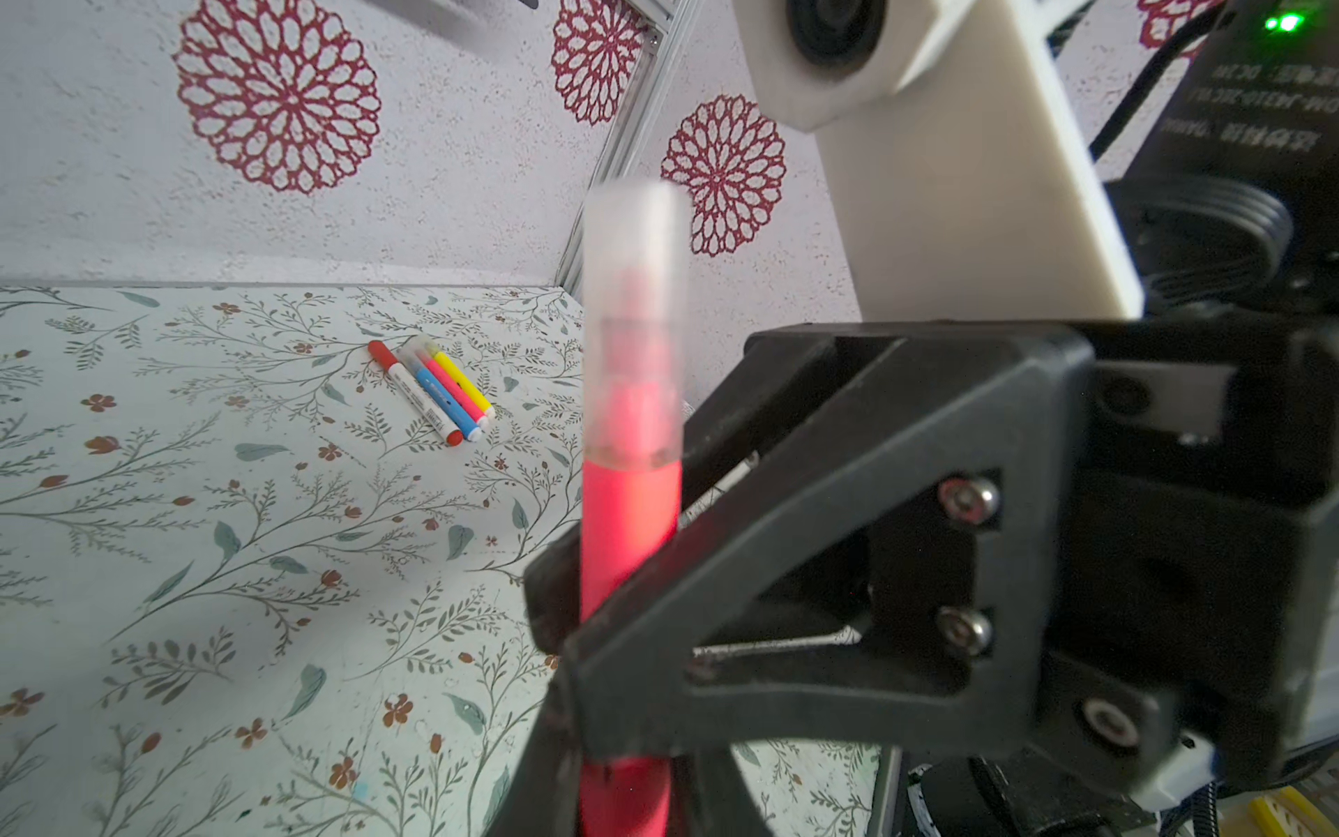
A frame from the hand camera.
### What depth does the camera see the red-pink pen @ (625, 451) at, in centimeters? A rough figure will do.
approximately 7 centimeters

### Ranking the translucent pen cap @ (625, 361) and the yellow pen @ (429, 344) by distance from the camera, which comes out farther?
the yellow pen

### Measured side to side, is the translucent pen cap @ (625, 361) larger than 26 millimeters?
no

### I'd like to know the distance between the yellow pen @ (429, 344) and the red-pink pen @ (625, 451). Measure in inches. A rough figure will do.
approximately 21 inches

